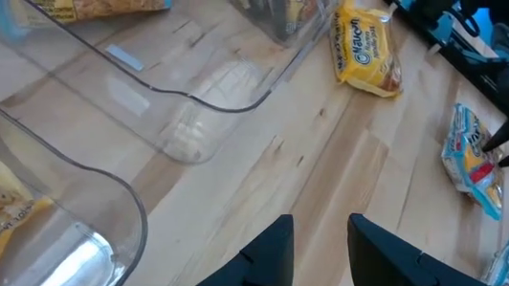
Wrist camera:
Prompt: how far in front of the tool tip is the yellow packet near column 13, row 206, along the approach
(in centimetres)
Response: Only counting the approach direction, the yellow packet near column 13, row 206 is forward of the fingertip plane by 7.2 centimeters.

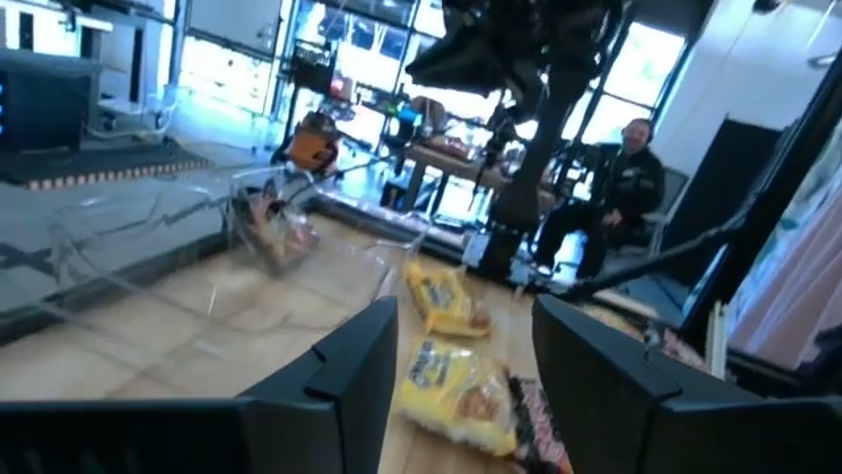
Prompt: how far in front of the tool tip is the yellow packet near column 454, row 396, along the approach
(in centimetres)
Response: Only counting the approach direction, the yellow packet near column 454, row 396 is forward of the fingertip plane by 21.3 centimeters.

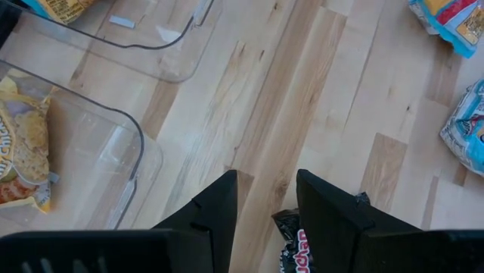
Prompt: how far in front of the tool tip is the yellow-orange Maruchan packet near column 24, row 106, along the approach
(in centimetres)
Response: Only counting the approach direction, the yellow-orange Maruchan packet near column 24, row 106 is forward of the fingertip plane by 15.8 centimeters.

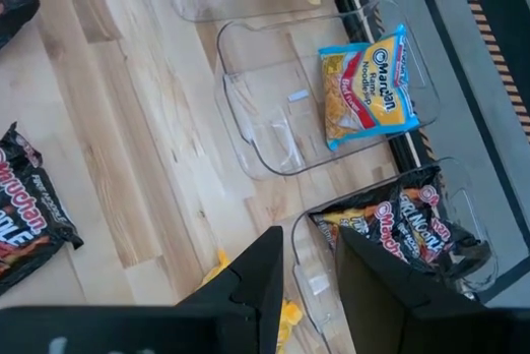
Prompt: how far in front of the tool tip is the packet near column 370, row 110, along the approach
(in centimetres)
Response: Only counting the approach direction, the packet near column 370, row 110 is forward of the fingertip plane by 33.4 centimeters.

